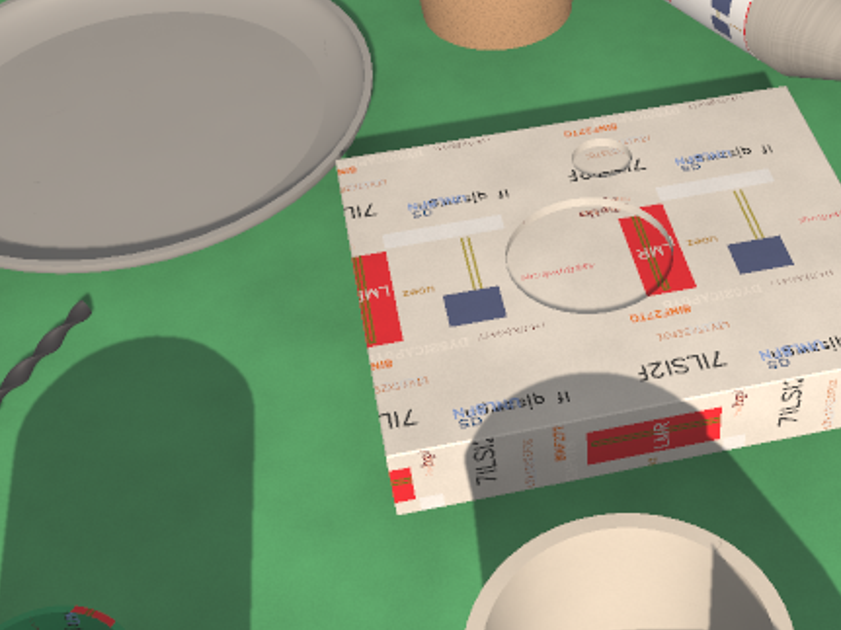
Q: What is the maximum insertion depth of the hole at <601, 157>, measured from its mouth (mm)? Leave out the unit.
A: 4
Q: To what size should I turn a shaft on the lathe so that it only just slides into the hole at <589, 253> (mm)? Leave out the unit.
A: 54
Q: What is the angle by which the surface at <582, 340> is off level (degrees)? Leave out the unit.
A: 0
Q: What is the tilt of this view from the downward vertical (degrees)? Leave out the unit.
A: 45
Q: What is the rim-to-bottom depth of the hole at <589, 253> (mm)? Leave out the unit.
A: 4
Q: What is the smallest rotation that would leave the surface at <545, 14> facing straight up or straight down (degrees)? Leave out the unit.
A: 85
